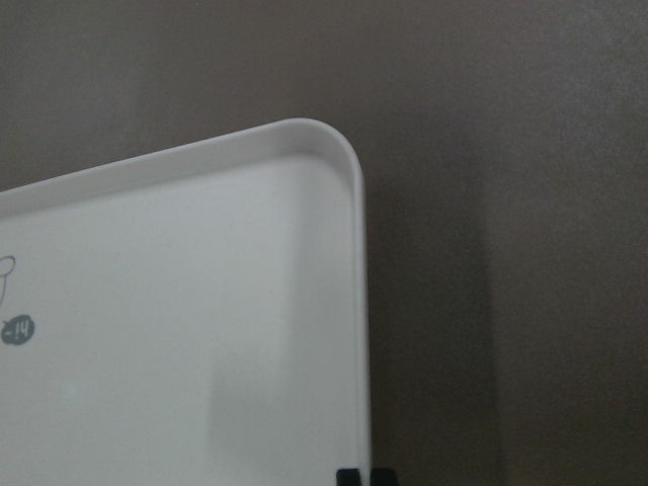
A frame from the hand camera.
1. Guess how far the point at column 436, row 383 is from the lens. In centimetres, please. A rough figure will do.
About 18 centimetres.
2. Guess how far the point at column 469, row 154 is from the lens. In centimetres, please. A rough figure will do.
About 20 centimetres.
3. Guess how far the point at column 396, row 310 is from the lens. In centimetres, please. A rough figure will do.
About 19 centimetres.
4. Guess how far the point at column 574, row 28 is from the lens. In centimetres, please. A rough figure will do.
About 20 centimetres.
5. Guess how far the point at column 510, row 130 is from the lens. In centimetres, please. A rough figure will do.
About 19 centimetres.
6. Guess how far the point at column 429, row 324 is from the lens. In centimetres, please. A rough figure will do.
About 18 centimetres.
